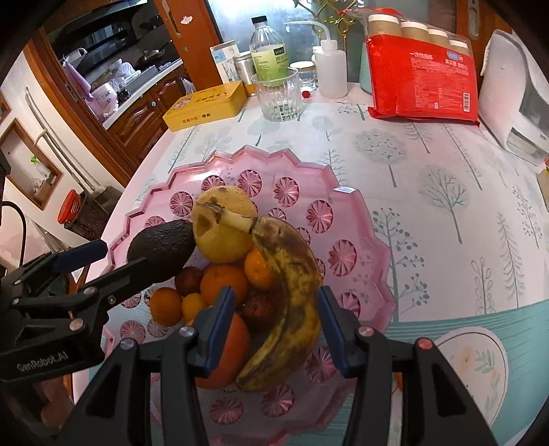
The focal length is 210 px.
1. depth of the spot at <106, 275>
3.4 in
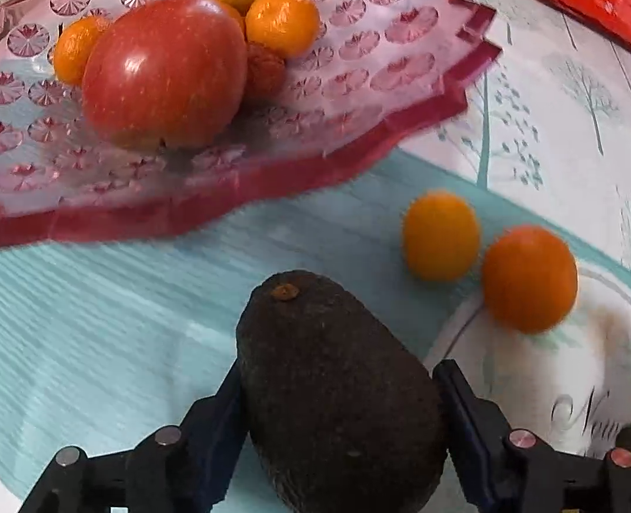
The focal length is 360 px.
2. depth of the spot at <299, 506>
2.9 in
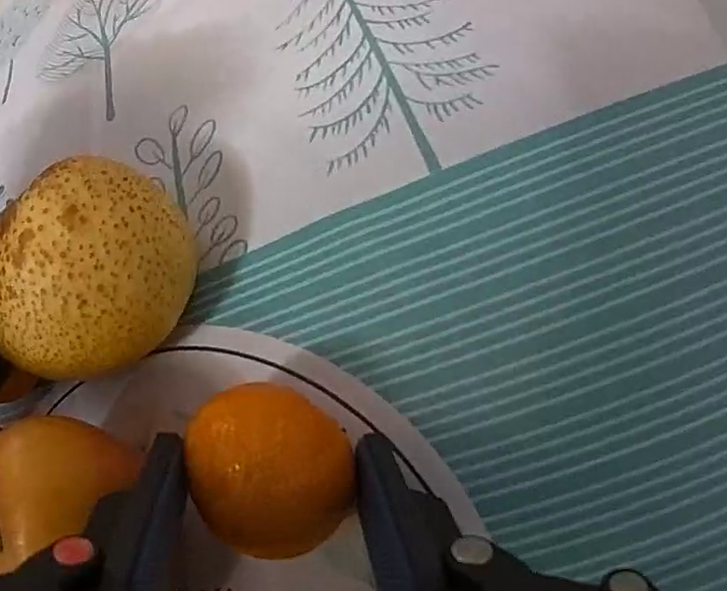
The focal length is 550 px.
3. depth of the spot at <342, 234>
5.9 in
